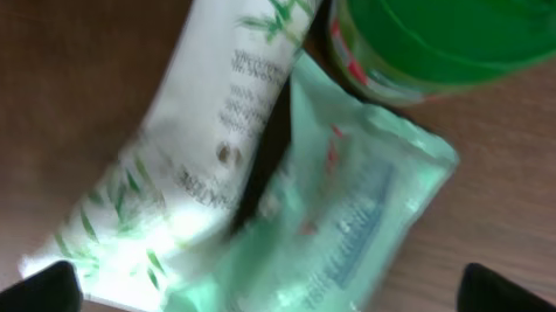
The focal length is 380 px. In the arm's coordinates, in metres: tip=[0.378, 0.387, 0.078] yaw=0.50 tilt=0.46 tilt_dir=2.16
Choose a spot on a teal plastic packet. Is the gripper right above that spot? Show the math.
Teal plastic packet: at (276, 304)
Spot straight below the gripper: (268, 248)
Gap right in the picture ≈ 0.002 m
Gap up in the picture ≈ -0.018 m
Picture right, in the arm's axes = (cos(yaw), sin(yaw)) = (cos(0.50), sin(0.50)) = (0.878, 0.479)
Picture up, in the arm's axes = (-sin(yaw), cos(yaw)) = (-0.479, 0.878)
Move = gap right × picture right + gap up × picture up = 0.002 × (0.878, 0.479) + (-0.018) × (-0.479, 0.878) = (0.010, -0.015) m
New position = tip + move = (0.378, 0.387) + (0.010, -0.015) = (0.388, 0.372) m
Length of the move = √(0.010² + (-0.015)²) = 0.018 m
Lined up (within 0.02 m)? 0.018 < 0.02, so yes
